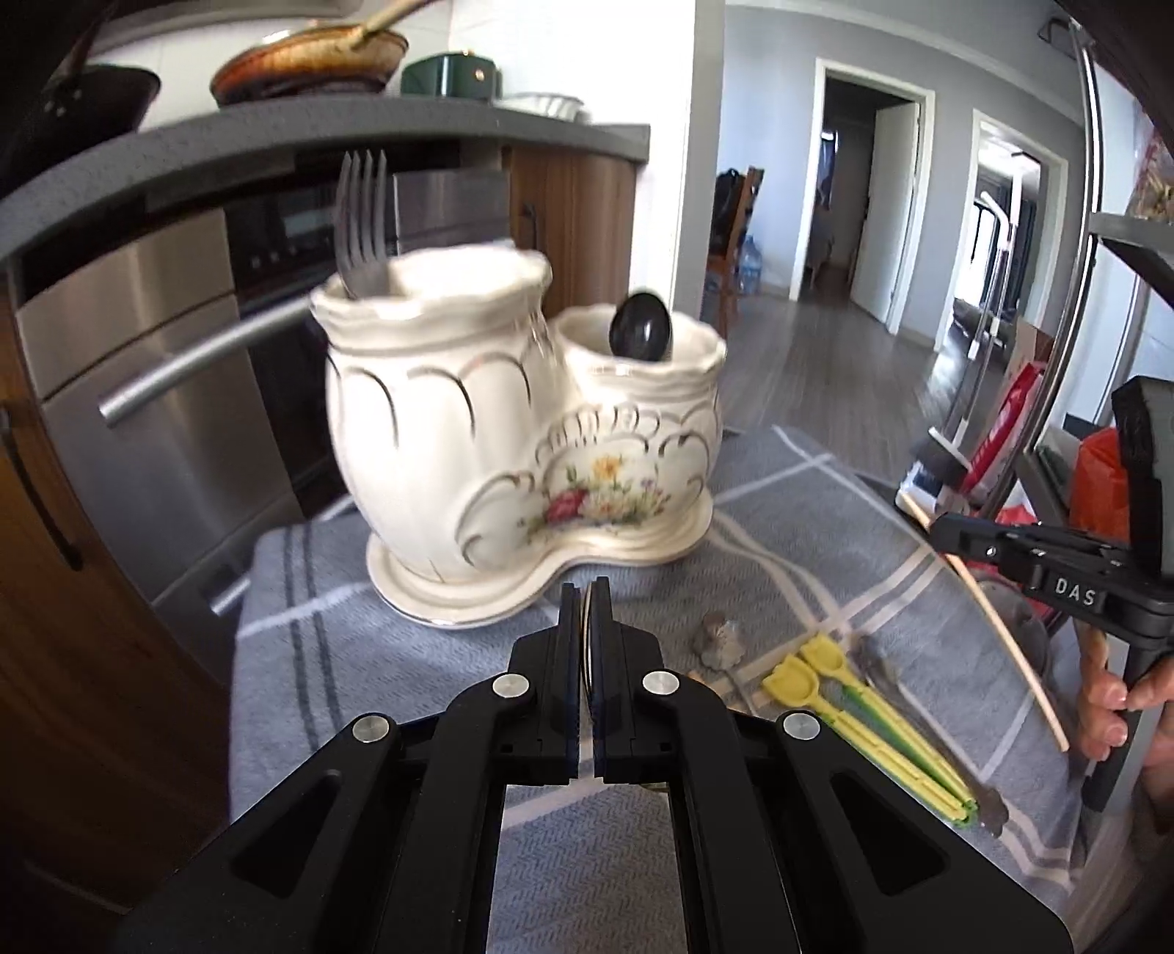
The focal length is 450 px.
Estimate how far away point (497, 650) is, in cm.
18.9
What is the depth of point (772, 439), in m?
0.35
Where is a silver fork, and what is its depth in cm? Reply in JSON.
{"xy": [362, 221], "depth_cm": 13.0}
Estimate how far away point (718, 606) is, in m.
0.22
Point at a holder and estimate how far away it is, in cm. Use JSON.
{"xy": [514, 448], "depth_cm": 14.6}
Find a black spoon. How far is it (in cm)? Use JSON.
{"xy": [640, 327], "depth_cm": 20.8}
